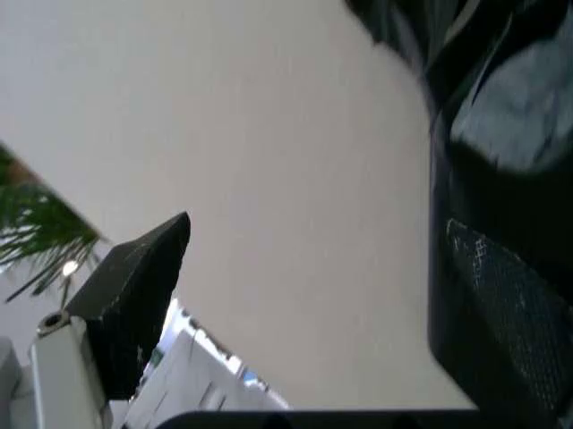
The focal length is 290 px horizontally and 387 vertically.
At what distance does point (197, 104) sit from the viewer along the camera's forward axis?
0.928 ft

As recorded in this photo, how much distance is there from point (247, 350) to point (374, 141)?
39.2 centimetres

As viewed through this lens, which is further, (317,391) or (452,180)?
(317,391)

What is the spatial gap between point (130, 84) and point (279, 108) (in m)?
0.193

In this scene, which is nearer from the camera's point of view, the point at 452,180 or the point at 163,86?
the point at 452,180

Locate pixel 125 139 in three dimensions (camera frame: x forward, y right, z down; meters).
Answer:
(0.375, -0.205, -0.074)

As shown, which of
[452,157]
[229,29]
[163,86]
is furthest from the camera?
[163,86]

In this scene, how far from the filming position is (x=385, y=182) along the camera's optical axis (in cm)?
22.4

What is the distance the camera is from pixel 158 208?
1.363ft

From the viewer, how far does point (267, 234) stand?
1.081ft

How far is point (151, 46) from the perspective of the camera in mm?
278

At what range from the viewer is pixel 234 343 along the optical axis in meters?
0.523

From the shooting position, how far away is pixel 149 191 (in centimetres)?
40.7

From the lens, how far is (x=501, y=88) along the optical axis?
0.116m

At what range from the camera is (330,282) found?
314mm

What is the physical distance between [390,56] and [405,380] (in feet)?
0.895

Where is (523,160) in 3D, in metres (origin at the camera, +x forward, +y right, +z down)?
(0.121, 0.101, -0.018)

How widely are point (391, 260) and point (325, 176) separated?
8.2 cm

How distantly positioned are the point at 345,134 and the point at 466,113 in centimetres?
10.1

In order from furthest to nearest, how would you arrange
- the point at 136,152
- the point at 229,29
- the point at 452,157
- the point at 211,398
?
the point at 211,398 → the point at 136,152 → the point at 229,29 → the point at 452,157

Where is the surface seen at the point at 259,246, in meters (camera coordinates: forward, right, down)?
(0.348, -0.029, 0.027)

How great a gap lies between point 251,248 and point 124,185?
0.223 m

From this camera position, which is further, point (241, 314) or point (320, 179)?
point (241, 314)
